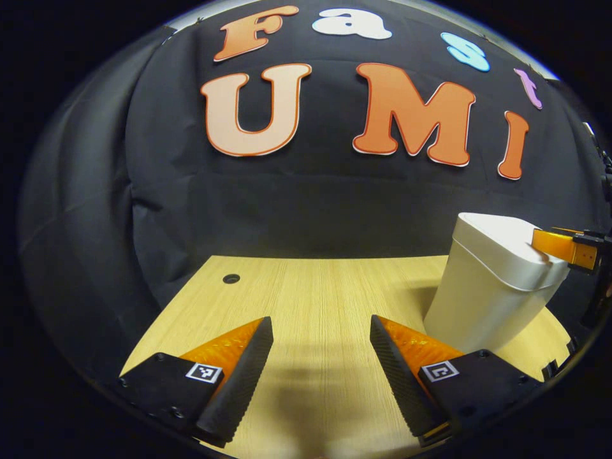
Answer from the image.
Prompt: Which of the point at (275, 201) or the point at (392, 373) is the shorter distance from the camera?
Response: the point at (392, 373)

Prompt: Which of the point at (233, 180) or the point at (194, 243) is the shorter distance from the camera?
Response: the point at (233, 180)

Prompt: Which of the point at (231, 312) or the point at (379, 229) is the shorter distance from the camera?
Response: the point at (231, 312)

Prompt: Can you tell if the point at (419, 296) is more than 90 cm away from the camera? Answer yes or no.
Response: no

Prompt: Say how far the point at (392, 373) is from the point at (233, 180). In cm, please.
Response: 55.7 cm

